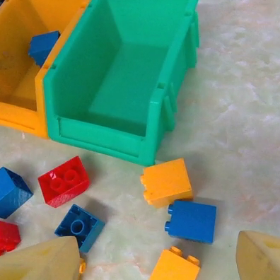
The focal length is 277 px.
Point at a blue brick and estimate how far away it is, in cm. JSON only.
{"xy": [193, 221], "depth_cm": 24.2}
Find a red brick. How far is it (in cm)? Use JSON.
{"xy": [65, 180], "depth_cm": 28.3}
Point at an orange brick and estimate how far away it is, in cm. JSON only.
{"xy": [171, 276], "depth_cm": 21.1}
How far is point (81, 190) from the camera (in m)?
0.281
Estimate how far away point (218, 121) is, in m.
0.298
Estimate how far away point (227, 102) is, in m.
0.307
